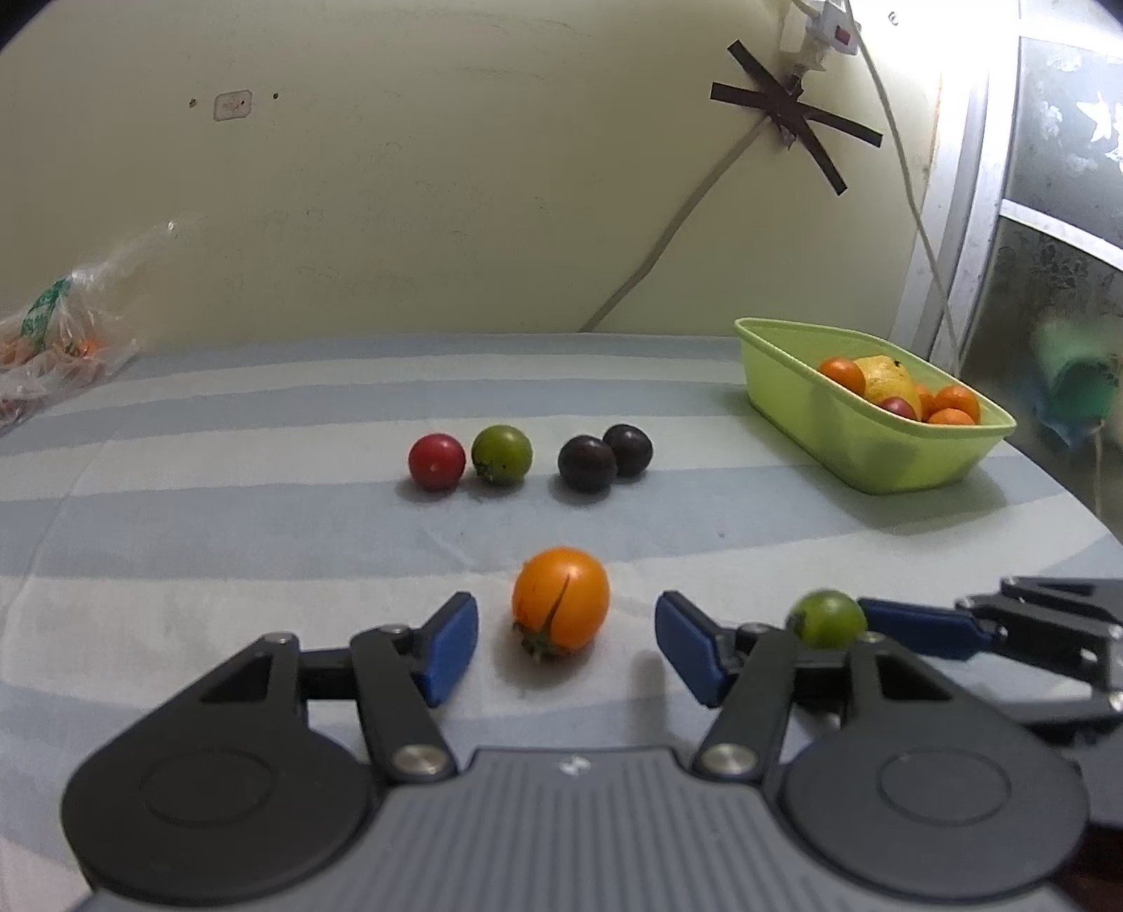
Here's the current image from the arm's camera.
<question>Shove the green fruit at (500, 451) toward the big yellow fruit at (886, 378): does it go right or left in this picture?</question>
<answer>right</answer>
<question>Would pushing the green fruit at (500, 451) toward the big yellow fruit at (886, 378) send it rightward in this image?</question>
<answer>yes</answer>
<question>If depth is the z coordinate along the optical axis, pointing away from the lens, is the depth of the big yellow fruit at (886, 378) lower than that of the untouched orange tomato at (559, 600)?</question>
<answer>no</answer>
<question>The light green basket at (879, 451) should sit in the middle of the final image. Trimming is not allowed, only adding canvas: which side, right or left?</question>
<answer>right</answer>
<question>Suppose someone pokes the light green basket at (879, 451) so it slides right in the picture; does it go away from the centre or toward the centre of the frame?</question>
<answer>away from the centre</answer>
